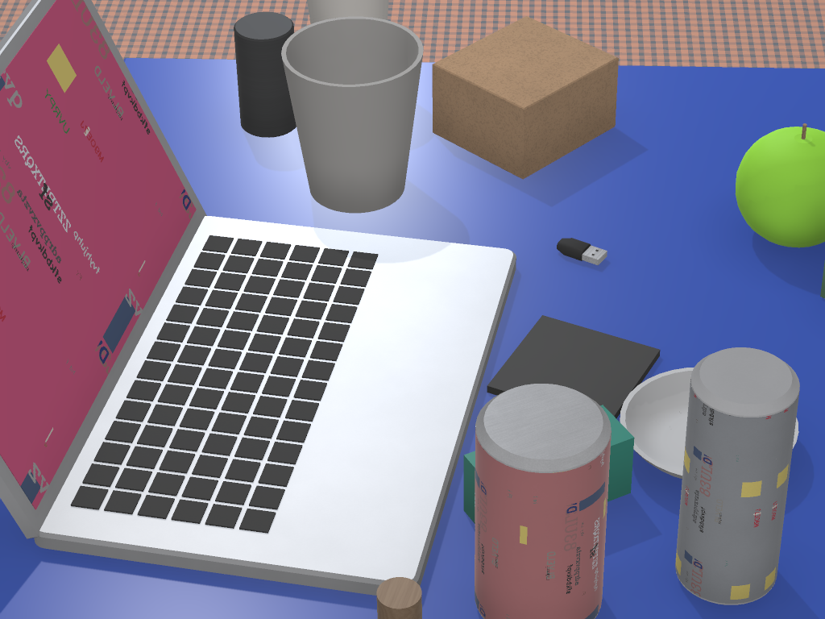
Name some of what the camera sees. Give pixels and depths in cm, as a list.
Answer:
- cup (354, 118): 132.6 cm
- cylinder (263, 74): 142.8 cm

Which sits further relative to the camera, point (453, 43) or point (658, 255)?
point (453, 43)

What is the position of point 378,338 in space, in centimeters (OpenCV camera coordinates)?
(-2.1, 1.8, 125.1)

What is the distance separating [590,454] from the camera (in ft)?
3.275

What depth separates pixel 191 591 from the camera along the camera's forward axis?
1097 millimetres

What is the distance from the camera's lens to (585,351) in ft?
4.101

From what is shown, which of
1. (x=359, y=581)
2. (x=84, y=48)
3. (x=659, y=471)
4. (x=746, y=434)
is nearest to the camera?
(x=746, y=434)

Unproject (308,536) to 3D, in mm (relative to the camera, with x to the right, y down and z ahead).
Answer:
(-55, 121, 1113)

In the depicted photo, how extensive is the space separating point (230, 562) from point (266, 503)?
47mm

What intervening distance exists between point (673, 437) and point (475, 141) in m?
0.324

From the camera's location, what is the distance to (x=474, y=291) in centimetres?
128.9

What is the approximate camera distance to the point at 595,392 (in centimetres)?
121.9

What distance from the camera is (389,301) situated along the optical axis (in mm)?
1282

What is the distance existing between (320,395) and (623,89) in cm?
41.7

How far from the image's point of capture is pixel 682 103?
58.58 inches

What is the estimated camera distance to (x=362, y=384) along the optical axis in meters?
1.216

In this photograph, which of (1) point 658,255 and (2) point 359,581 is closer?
(2) point 359,581

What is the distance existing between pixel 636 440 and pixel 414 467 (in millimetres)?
127
